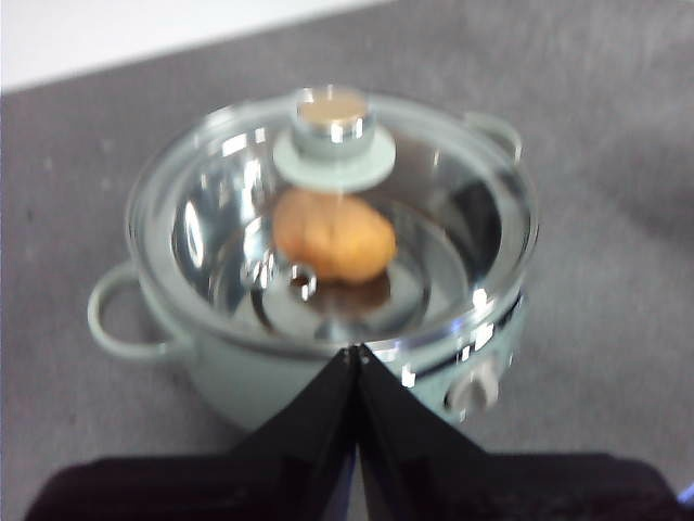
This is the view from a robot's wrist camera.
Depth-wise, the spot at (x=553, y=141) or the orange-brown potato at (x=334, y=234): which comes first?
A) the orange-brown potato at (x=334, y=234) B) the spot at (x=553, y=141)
A
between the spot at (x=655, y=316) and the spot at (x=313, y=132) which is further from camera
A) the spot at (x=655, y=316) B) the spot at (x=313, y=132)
A
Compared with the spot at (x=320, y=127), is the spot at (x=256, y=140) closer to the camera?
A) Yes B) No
B
